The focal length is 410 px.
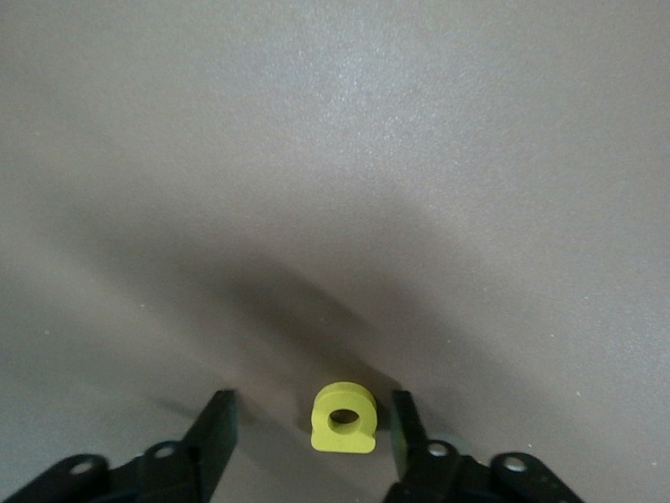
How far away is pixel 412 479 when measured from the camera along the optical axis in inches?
3.75

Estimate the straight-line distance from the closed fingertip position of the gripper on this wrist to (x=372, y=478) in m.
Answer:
0.04

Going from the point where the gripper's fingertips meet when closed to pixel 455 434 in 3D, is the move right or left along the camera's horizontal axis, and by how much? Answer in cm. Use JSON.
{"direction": "right", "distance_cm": 5.6}

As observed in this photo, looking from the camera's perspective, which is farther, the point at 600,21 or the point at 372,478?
the point at 372,478

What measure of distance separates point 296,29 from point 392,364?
0.12 metres

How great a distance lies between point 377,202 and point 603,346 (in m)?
0.10

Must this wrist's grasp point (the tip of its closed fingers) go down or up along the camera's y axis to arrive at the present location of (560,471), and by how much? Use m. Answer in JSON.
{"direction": "down", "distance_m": 0.022}

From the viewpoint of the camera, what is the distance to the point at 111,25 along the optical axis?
0.13 metres

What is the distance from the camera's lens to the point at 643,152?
0.14 metres

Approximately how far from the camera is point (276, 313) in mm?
147

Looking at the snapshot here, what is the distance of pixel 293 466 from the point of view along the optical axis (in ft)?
0.52

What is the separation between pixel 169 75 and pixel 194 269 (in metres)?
0.07

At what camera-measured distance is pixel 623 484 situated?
15.8 cm

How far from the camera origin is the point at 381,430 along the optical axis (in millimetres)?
155

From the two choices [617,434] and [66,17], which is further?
[617,434]

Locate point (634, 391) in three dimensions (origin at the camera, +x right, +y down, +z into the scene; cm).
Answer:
(11.1, 5.1, 15.1)

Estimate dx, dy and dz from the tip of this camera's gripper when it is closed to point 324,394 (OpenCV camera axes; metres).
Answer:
(0.005, -0.012, -0.017)

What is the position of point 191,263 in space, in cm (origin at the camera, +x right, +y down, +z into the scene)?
(-5.2, 0.3, 14.4)

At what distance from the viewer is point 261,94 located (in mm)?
133

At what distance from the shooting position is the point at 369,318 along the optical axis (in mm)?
147

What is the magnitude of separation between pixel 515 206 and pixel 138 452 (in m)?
0.17

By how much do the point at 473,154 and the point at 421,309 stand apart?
0.06 m

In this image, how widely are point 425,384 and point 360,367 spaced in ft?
0.08

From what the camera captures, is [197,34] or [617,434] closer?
[197,34]

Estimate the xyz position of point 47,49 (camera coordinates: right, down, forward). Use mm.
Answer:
(-95, -67, 131)
